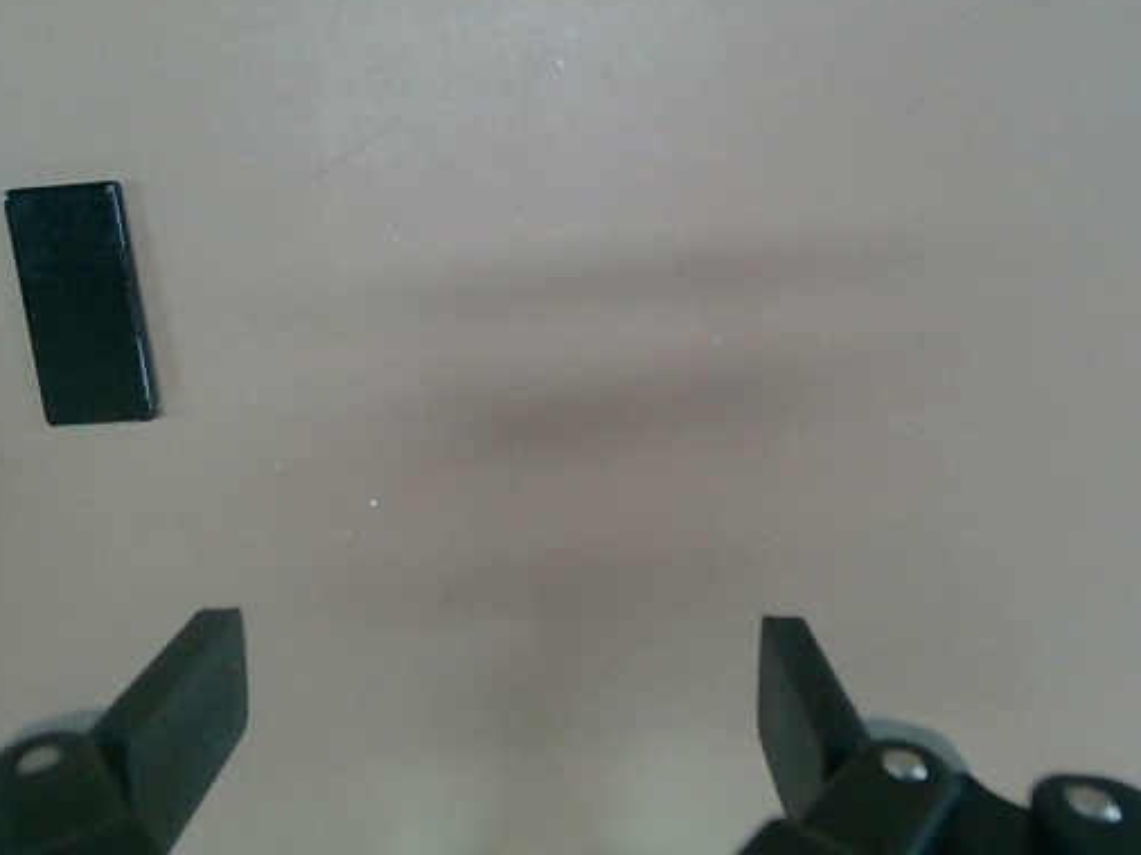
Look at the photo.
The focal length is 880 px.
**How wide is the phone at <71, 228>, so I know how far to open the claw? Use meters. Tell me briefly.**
To fit around the phone at <71, 228>, the fingers should spread 0.075 meters.

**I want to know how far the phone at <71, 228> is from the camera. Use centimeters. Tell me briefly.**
The camera sees the phone at <71, 228> at a depth of 54.6 centimeters.

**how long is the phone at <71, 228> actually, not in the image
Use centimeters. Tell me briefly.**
In real life, the phone at <71, 228> is about 15.5 centimeters long.

